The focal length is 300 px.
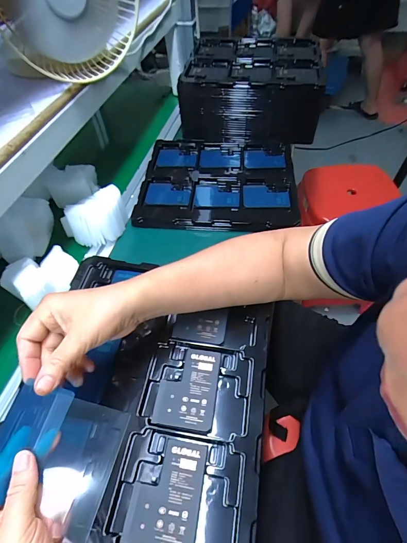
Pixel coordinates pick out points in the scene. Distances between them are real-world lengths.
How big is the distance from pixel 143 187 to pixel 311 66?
445 millimetres

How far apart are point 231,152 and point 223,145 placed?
2.8 centimetres

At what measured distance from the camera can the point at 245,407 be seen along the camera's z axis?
34.2cm

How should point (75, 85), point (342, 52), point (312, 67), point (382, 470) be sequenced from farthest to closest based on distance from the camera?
point (342, 52) → point (312, 67) → point (75, 85) → point (382, 470)

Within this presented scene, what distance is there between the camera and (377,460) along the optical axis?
22.2 centimetres

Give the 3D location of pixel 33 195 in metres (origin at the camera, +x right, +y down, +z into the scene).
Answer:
(-0.319, -0.143, 0.569)

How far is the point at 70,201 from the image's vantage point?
613mm

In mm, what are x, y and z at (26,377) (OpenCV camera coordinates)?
(-163, 97, 279)

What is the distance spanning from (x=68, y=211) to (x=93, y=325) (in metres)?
0.317

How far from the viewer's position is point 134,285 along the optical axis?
308mm

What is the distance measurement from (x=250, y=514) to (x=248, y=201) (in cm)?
48.2

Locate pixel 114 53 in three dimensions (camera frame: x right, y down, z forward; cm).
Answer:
(-13.8, -33.9, 47.2)

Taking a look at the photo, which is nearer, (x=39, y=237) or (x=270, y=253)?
(x=270, y=253)

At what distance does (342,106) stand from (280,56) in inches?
58.86

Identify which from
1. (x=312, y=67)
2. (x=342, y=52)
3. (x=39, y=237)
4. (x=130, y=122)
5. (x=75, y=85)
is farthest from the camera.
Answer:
(x=342, y=52)

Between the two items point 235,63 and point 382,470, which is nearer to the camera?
point 382,470

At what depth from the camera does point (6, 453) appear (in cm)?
24.8

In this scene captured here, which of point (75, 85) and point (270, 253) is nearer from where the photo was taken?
point (270, 253)

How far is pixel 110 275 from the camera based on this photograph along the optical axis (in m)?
0.445

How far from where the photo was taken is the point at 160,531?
0.278 m

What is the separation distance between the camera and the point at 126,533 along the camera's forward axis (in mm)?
279

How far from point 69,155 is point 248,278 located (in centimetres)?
102.1

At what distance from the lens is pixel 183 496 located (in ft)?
0.958
